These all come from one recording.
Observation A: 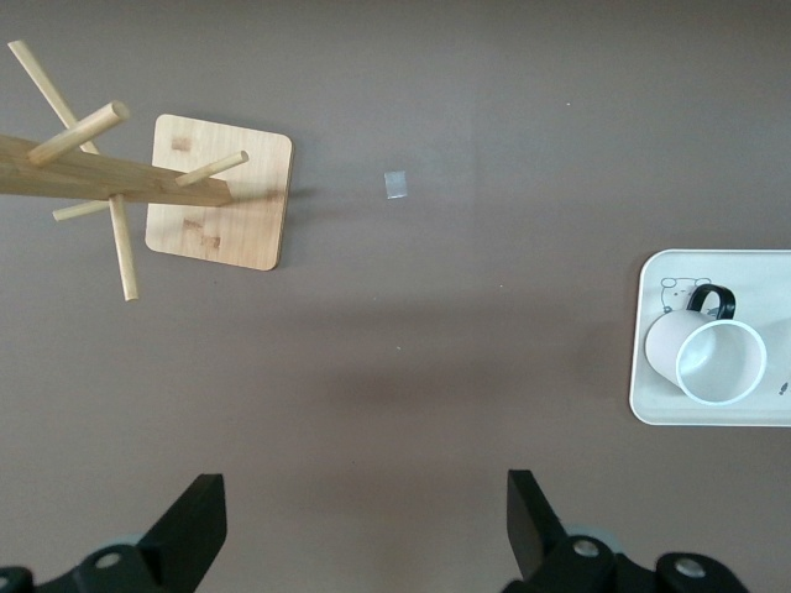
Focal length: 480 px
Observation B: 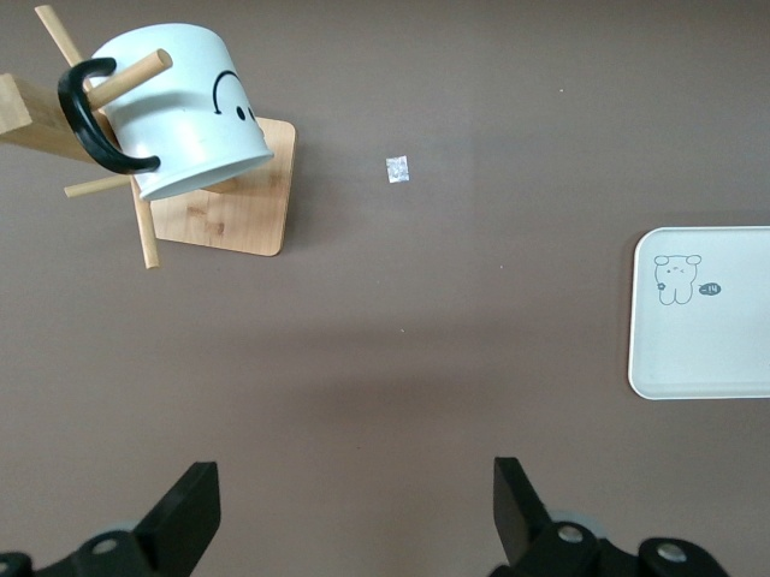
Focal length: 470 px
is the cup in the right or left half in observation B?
Left
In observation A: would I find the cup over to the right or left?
Right
